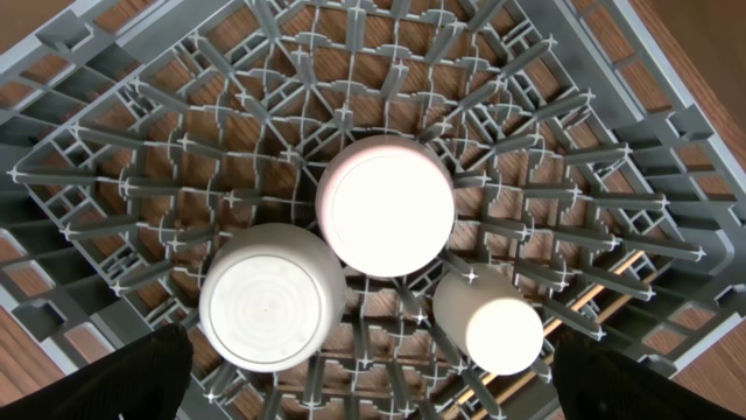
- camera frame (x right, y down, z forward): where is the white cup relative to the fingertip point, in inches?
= (3.3, 1.7, 7.0)
